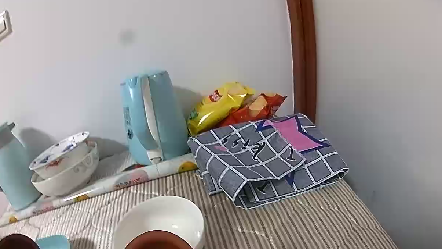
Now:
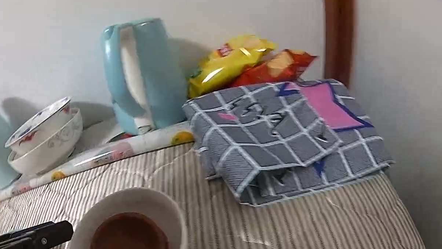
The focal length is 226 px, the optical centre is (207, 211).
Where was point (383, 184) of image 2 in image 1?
[341, 186]
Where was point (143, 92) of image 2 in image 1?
[156, 130]
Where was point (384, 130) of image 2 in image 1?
[346, 148]
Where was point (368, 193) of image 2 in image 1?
[330, 194]
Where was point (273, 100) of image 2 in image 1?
[254, 134]
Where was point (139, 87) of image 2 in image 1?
[153, 126]
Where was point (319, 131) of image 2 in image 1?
[288, 154]
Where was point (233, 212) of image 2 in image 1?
[231, 214]
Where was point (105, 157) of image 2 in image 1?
[124, 182]
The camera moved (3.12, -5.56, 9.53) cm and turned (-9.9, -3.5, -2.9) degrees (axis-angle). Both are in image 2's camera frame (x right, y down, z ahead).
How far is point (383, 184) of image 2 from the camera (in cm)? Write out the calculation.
In image 1: (341, 186)
Lens distortion: too large to triangulate
Depth by eye ~ 25.3 cm
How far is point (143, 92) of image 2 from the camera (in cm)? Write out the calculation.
In image 1: (156, 130)
Lens distortion: too large to triangulate
Depth by eye ~ 30.8 cm
